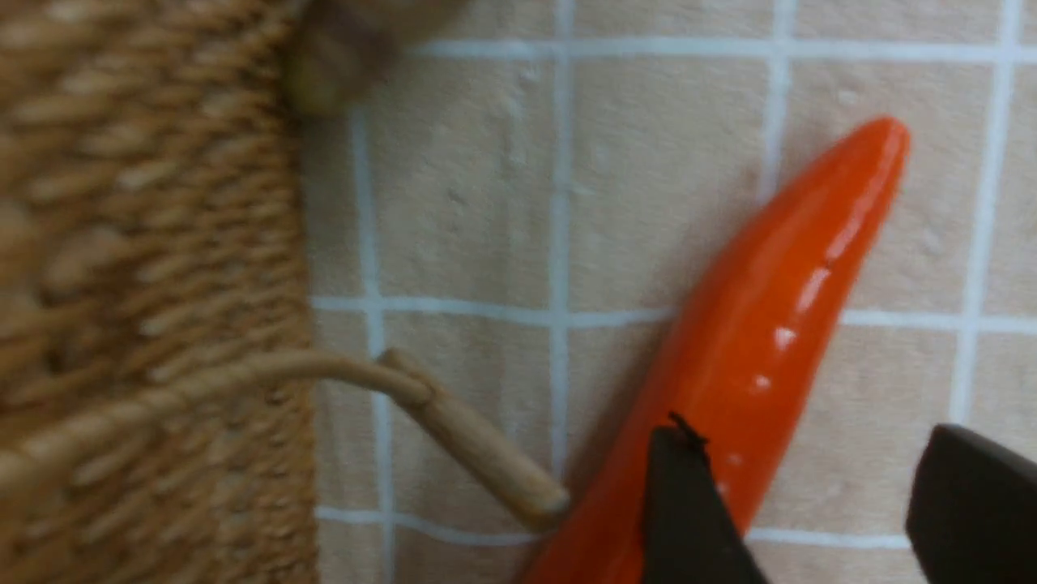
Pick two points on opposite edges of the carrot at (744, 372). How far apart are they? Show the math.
Real size ≈ 2.5 cm
Edges: (671, 328), (803, 407)
Apparent size = √((803 − 671)² + (407 − 328)²) = 154 px
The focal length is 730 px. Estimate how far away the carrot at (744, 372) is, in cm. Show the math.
Distance = focal length × real size ÷ apparent size = 730 × 2.5 ÷ 154 = 11.9 cm
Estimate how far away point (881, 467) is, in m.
0.14
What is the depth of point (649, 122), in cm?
13.4
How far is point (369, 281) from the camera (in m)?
0.15
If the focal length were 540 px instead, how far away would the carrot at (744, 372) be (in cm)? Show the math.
Distance = focal length × real size ÷ apparent size = 540 × 2.5 ÷ 154 = 8.8 cm
